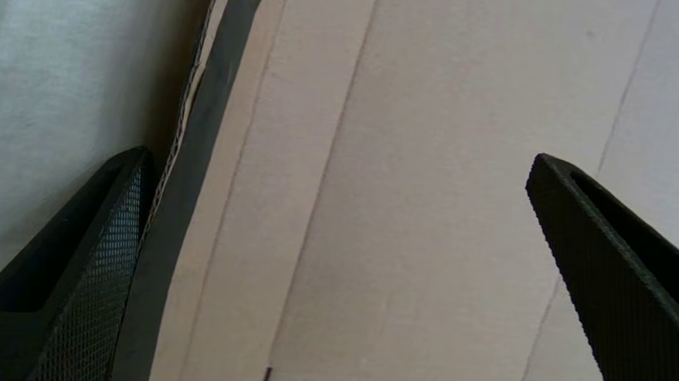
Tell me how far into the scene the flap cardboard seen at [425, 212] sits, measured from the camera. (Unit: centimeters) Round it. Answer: Looks like 18 cm.
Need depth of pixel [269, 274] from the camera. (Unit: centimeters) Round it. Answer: Around 15 cm.
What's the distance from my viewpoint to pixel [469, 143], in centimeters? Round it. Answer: The depth is 18 cm.
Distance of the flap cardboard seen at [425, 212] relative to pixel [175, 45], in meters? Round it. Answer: About 0.10 m, straight-line.
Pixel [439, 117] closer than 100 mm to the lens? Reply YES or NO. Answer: NO.
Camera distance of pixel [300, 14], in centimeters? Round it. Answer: 14 cm from the camera.
